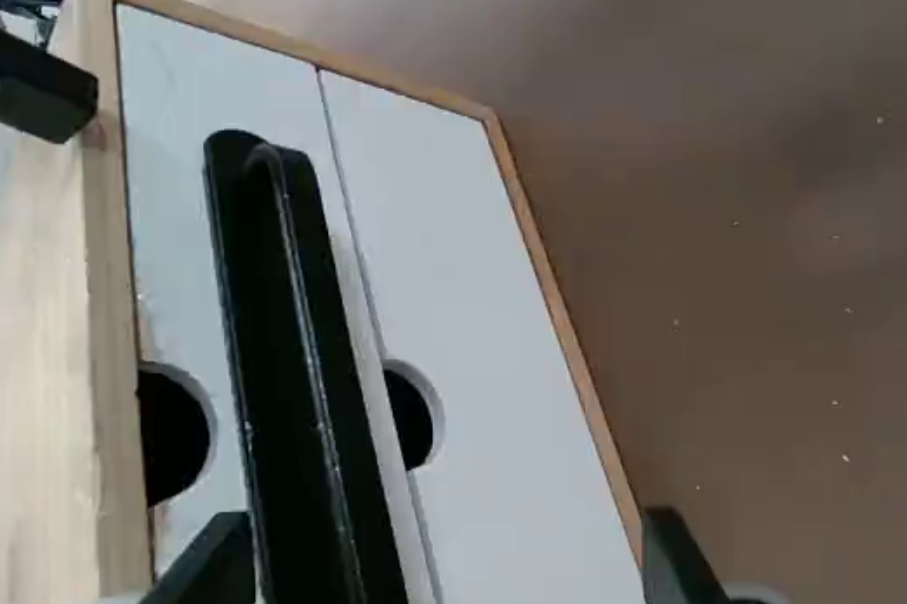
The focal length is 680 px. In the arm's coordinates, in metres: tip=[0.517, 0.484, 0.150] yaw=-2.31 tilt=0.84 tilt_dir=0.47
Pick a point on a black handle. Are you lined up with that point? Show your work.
Black handle: at (297, 433)
Going straight down, the gripper lands at: (752, 457)
Offset right in the image ≈ -0.057 m
Offset up in the image ≈ 0.016 m
Image right, in the arm's axes = (cos(yaw), sin(yaw)) = (cos(-2.31), sin(-2.31)) = (-0.674, -0.739)
Image up, in the arm's axes = (-sin(yaw), cos(yaw)) = (0.739, -0.674)
Move = offset right × image right + offset up × image up = -0.057 × (-0.674, -0.739) + 0.016 × (0.739, -0.674) = (0.050, 0.031) m
Target = tip + move = (0.517, 0.484) + (0.050, 0.031) = (0.567, 0.515) m
Distance to move = √(0.050² + 0.031²) = 0.059 m
Lined up (within 0.02 m)? 0.059 ≥ 0.02, so no
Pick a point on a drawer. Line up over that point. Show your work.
Drawer: at (436, 415)
Going straight down, the gripper lands at: (752, 457)
Offset right in the image ≈ -0.074 m
Offset up in the image ≈ 0.018 m
Image right, in the arm's axes = (cos(yaw), sin(yaw)) = (cos(-2.31), sin(-2.31)) = (-0.674, -0.739)
Image up, in the arm's axes = (-sin(yaw), cos(yaw)) = (0.739, -0.674)
Move = offset right × image right + offset up × image up = -0.074 × (-0.674, -0.739) + 0.018 × (0.739, -0.674) = (0.063, 0.043) m
Target = tip + move = (0.517, 0.484) + (0.063, 0.043) = (0.580, 0.527) m
Distance to move = √(0.063² + 0.043²) = 0.076 m
Lined up already (within 0.02 m)? 0.076 ≥ 0.02, so no
